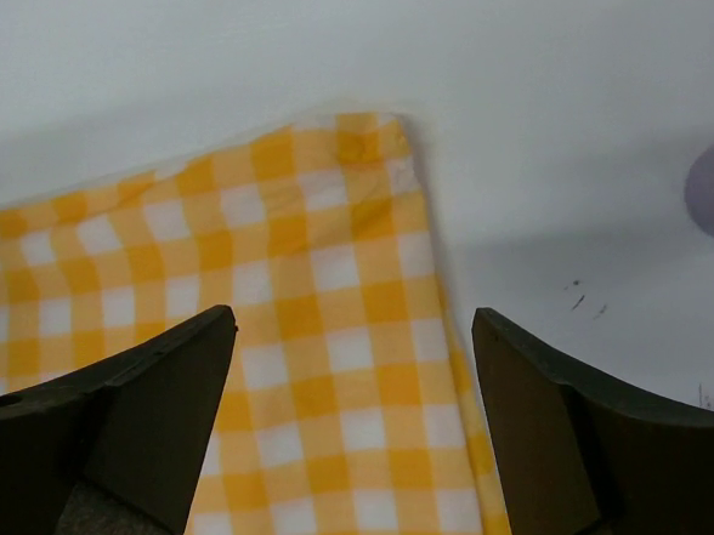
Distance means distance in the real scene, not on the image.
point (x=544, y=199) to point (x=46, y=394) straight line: 26.6 centimeters.
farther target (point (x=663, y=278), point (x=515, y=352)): Point (x=663, y=278).
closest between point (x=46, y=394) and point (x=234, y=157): Point (x=46, y=394).
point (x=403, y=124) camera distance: 29.6 centimeters.
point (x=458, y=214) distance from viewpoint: 29.1 centimeters.
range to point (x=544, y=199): 28.2 centimeters.
